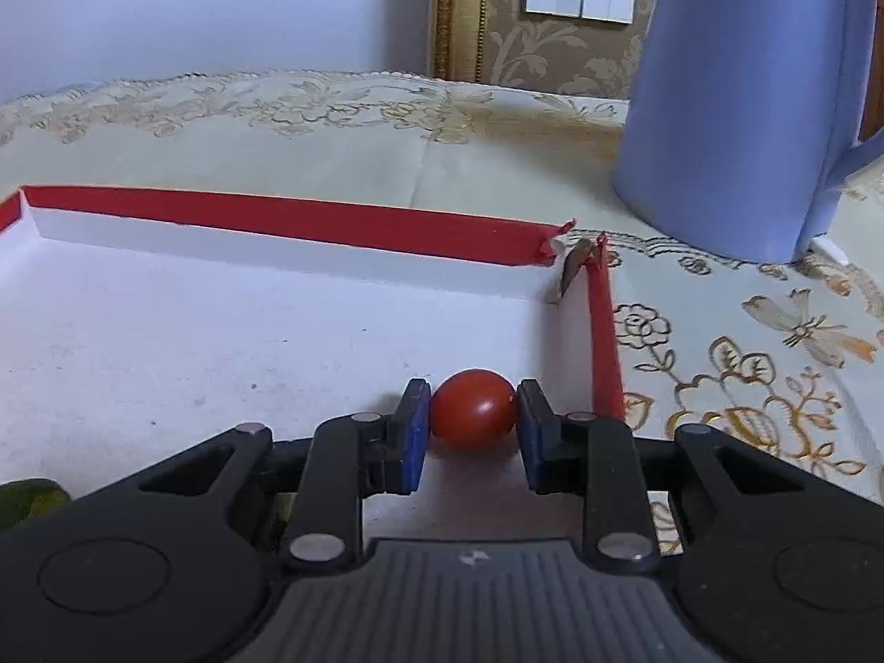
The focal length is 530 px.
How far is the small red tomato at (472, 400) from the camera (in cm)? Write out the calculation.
Actual size ≈ 2.1 cm
Edges: (472, 369), (472, 449)
Size in the image = 449 − 369 = 80 px
Depth = focal length × actual size ÷ size in the image = 530 × 2.1 ÷ 80 = 13.9 cm
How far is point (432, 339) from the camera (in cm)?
19.6
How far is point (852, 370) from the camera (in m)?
0.195
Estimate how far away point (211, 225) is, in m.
0.220
